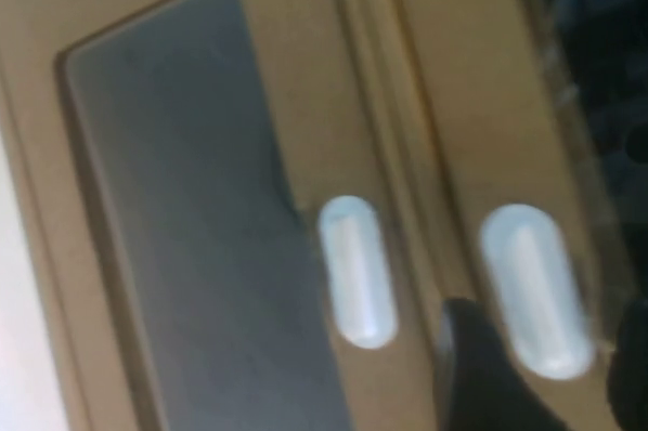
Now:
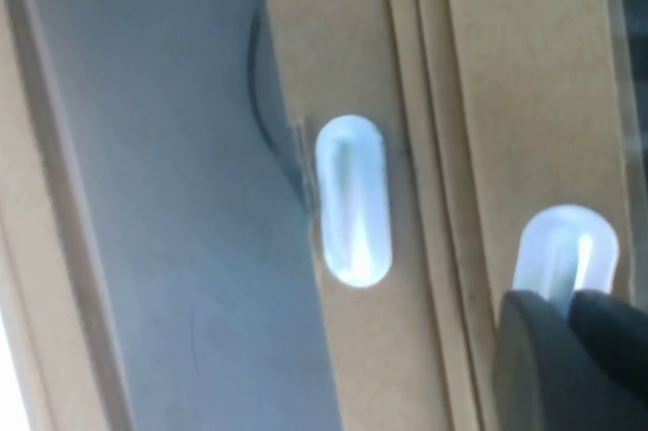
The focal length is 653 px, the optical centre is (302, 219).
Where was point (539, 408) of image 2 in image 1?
on the gripper
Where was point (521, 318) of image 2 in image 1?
on the gripper
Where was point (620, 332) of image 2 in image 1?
on the gripper
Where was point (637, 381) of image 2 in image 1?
on the gripper
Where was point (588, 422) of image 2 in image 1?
on the gripper
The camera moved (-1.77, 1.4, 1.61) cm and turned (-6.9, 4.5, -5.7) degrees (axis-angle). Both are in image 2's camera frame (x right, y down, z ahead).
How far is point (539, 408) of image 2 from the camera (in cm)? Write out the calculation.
In image 1: it moves with the camera, so can't triangulate
Depth: about 7.8 cm
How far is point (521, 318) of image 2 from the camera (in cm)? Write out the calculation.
In image 1: it moves with the camera, so can't triangulate
Depth: about 10.5 cm
